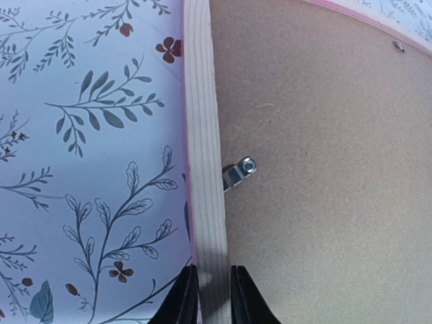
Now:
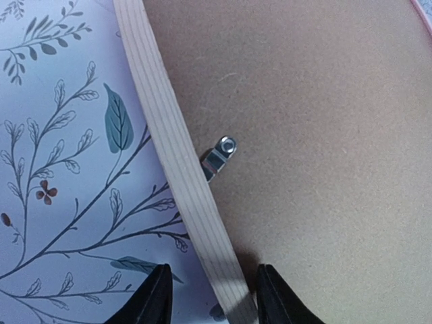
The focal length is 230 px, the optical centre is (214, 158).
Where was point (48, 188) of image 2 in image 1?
[124, 269]
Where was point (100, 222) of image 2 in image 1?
hidden
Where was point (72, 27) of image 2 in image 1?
[140, 96]
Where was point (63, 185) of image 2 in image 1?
[140, 268]
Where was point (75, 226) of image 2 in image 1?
[150, 300]
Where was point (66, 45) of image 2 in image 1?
[135, 119]
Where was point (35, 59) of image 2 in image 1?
[97, 128]
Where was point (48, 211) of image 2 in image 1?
[123, 288]
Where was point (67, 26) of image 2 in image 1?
[134, 94]
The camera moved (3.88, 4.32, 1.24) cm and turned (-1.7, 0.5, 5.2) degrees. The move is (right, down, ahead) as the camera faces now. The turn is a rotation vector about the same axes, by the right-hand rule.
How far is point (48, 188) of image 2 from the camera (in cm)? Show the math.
Same point in image 1: (124, 269)
Lens distortion: too large to triangulate
Estimated depth ≈ 9.2 cm
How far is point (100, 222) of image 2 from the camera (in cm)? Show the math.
Same point in image 1: hidden, so can't triangulate
Estimated depth ≈ 9.6 cm
